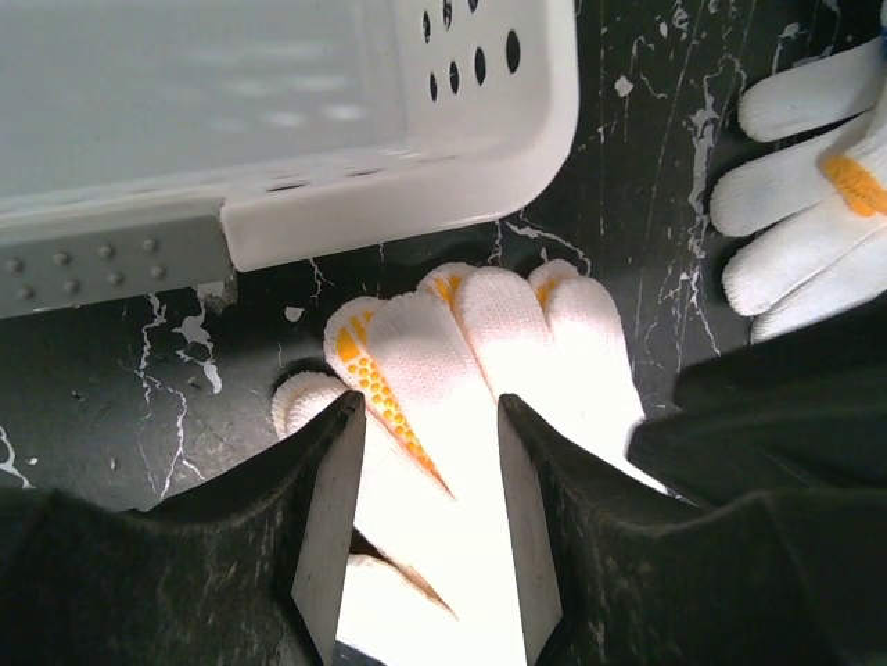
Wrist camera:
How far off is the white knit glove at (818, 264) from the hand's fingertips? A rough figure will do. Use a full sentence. The Euclidean distance from the gripper fingertips to the white knit glove at (818, 264) is 18 cm.
